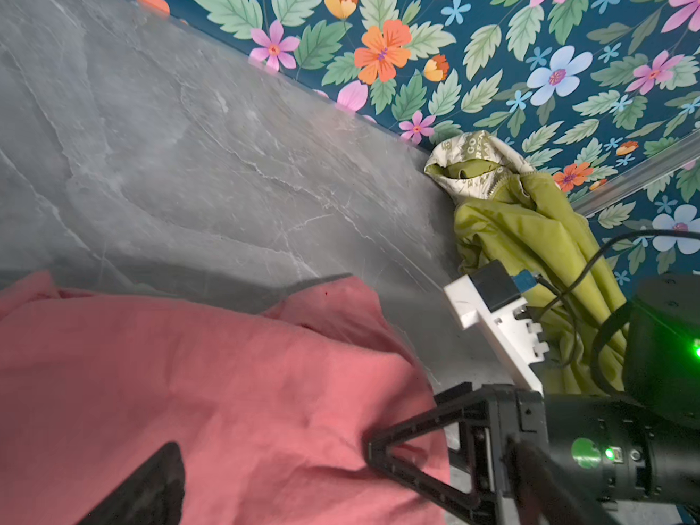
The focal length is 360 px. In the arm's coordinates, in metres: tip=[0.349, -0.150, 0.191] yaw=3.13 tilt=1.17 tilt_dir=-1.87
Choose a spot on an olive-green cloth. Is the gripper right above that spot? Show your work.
Olive-green cloth: pixel (523, 226)
Spot straight below the gripper: (209, 497)
Offset right in the picture ≈ 0.296 m
Offset up in the picture ≈ 0.261 m
Picture right, in the arm's axes = (cos(yaw), sin(yaw)) = (cos(3.13), sin(3.13)) = (-1.000, 0.012)
Picture up, in the arm's axes = (-sin(yaw), cos(yaw)) = (-0.012, -1.000)
Move = offset right · picture right + offset up · picture up = 0.296 · (-1.000, 0.012) + 0.261 · (-0.012, -1.000) = (-0.299, -0.257) m
New position = tip + move = (0.349, -0.150) + (-0.299, -0.257) = (0.050, -0.407) m
Distance to move = √((-0.299)² + (-0.257)²) = 0.394 m
Lined up (within 0.02 m)? 0.394 ≥ 0.02, so no
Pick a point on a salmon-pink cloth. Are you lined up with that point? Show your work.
Salmon-pink cloth: pixel (26, 391)
Spot straight below the gripper: (209, 497)
Offset right in the picture ≈ -0.085 m
Offset up in the picture ≈ 0.032 m
Picture right, in the arm's axes = (cos(yaw), sin(yaw)) = (cos(3.13), sin(3.13)) = (-1.000, 0.012)
Picture up, in the arm's axes = (-sin(yaw), cos(yaw)) = (-0.012, -1.000)
Move = offset right · picture right + offset up · picture up = -0.085 · (-1.000, 0.012) + 0.032 · (-0.012, -1.000) = (0.085, -0.033) m
New position = tip + move = (0.349, -0.150) + (0.085, -0.033) = (0.434, -0.183) m
Distance to move = √(0.085² + (-0.033)²) = 0.091 m
Lined up (within 0.02 m)? 0.091 ≥ 0.02, so no
